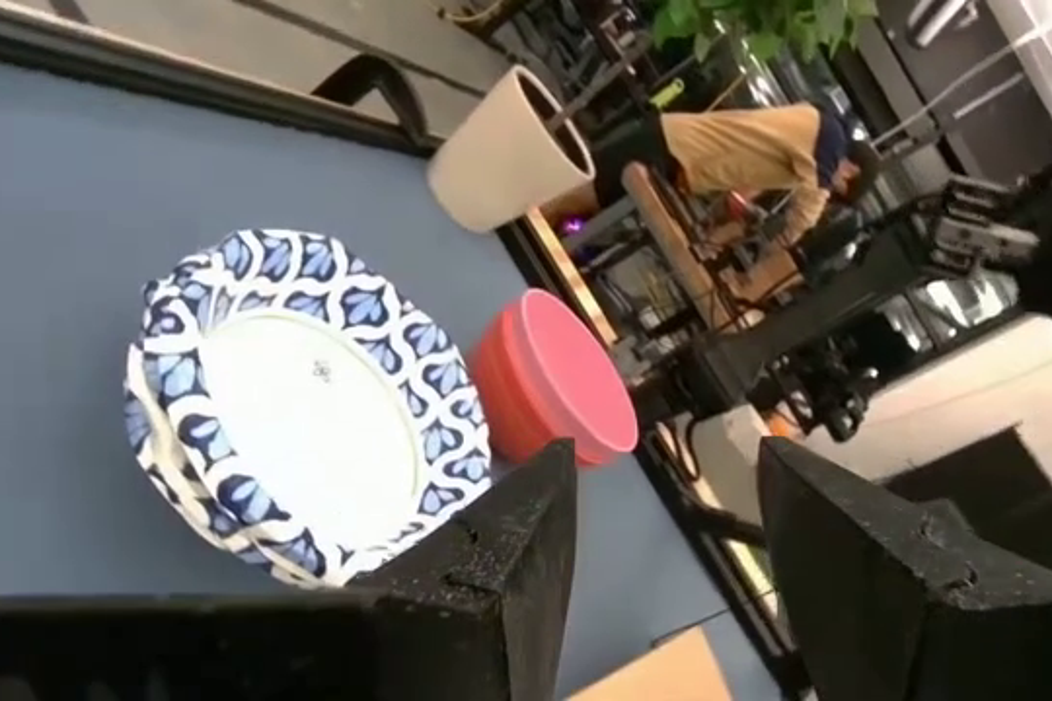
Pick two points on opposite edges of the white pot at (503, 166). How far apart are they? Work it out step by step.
Actual span ≈ 11.4 cm
Edge pixels: (466, 119), (549, 202)
Span in the image = sqrt((549 - 466)^2 + (202 - 119)^2) = 117 px
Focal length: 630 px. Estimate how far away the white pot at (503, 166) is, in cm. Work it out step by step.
Distance from the camera = focal length * actual span / span in the image = 630 * 11.4 / 117 = 61.4 cm
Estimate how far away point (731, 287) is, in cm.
200.6
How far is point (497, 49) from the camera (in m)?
4.97
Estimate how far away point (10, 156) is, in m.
0.29
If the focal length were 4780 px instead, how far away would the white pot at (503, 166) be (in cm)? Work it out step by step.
Distance from the camera = focal length * actual span / span in the image = 4780 * 11.4 / 117 = 465.7 cm
